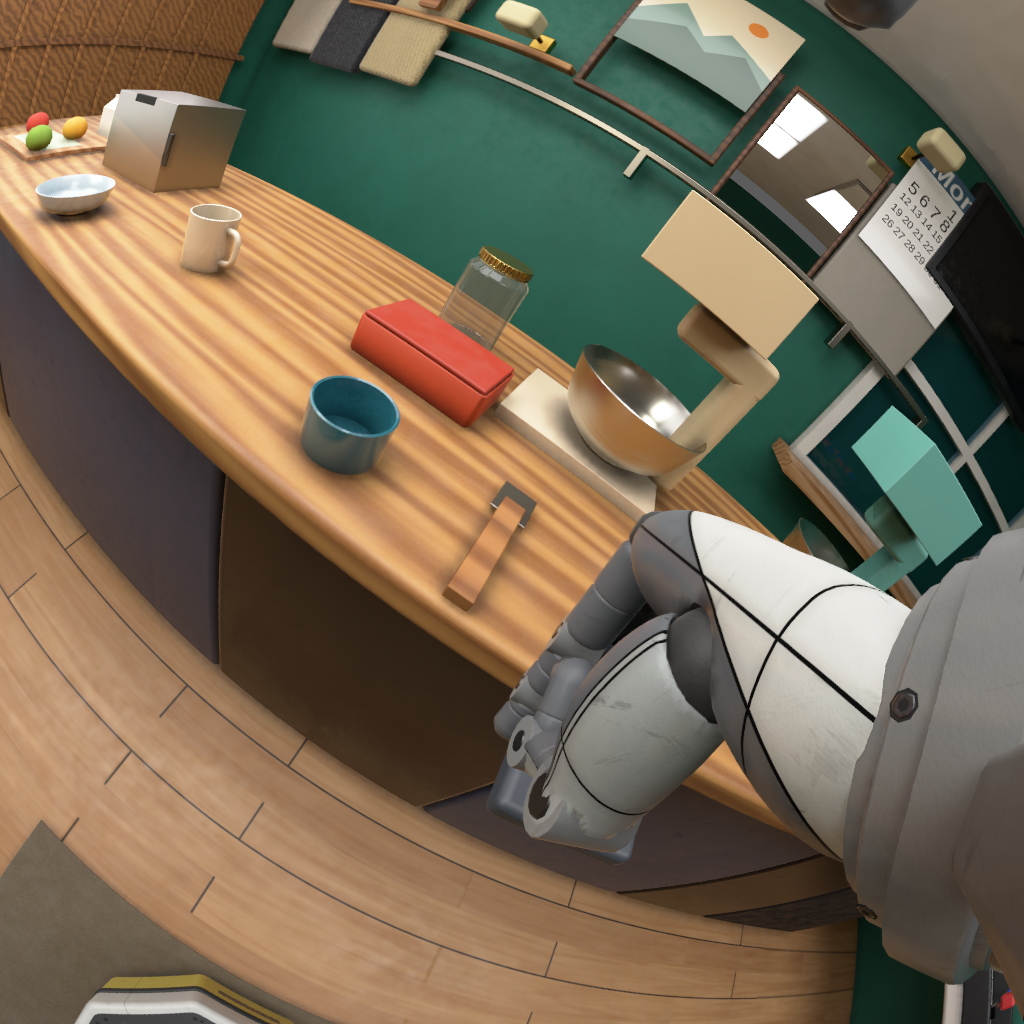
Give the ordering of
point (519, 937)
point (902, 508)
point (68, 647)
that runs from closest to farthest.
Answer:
1. point (902, 508)
2. point (68, 647)
3. point (519, 937)

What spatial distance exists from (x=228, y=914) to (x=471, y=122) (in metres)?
3.183

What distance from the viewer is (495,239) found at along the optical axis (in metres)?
2.119

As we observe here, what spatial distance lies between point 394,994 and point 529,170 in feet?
10.316

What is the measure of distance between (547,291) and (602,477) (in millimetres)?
1856

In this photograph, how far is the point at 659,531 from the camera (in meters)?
0.115

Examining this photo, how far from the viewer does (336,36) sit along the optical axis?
144.5 cm

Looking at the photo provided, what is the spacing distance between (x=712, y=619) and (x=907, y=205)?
8.358 feet

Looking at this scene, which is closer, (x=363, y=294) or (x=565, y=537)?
(x=565, y=537)

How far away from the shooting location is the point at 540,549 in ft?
1.800

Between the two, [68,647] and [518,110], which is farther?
[518,110]

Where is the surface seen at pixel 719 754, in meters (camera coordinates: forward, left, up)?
(0.471, -0.255, -0.298)

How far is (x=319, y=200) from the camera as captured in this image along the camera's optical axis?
87.44 inches

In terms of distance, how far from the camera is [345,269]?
2.600ft

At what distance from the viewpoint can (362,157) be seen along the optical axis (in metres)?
2.014

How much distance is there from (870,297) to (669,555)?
2408 millimetres

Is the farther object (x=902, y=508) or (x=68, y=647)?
(x=68, y=647)

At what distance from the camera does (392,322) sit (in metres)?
0.588

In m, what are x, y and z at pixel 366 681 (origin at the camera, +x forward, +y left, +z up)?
(0.689, 0.237, -0.276)

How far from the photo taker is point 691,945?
1013 mm

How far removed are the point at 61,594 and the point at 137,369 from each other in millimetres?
972

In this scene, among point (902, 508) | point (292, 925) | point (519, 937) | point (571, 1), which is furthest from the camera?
point (571, 1)

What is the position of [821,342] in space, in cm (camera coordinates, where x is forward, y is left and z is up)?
(185.0, -156.7, 85.8)
